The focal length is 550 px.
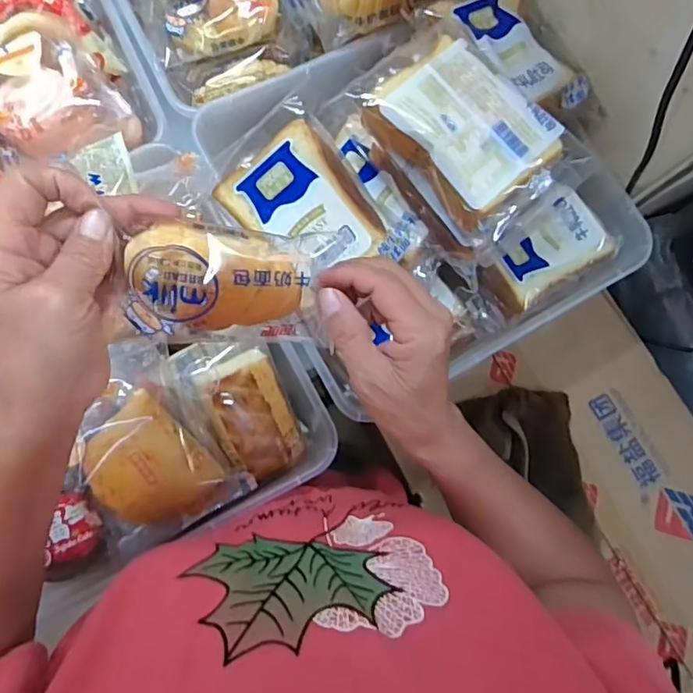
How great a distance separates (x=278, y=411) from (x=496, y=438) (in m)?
0.19

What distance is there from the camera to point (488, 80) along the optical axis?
36.1cm

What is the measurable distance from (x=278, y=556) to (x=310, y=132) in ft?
0.88

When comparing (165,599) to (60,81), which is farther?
(60,81)

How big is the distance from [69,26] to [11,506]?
0.41 metres

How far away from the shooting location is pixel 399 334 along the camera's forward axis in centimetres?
27.8

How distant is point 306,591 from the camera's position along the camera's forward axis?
281 millimetres

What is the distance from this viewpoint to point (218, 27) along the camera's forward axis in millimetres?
440

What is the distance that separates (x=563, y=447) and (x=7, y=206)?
1.375ft

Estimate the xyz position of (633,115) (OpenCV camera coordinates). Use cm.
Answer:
(20.6, -16.6, 39.6)

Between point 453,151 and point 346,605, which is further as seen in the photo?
point 453,151

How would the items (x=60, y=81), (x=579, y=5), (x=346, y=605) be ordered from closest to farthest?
(x=346, y=605) < (x=579, y=5) < (x=60, y=81)

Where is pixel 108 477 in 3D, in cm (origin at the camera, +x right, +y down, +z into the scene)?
(-16.0, 8.8, 36.9)

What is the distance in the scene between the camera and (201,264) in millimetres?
258

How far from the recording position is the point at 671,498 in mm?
452

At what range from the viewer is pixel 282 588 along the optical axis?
285 millimetres

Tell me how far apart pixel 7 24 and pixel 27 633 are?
46.2cm

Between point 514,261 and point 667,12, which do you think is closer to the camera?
point 667,12

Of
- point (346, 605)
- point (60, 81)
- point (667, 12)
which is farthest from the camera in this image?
point (60, 81)

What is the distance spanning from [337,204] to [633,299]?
34.7 cm

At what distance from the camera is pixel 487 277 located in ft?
1.41

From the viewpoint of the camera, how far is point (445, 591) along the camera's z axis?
278mm

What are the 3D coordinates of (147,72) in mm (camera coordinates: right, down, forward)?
(-158, -217, 437)
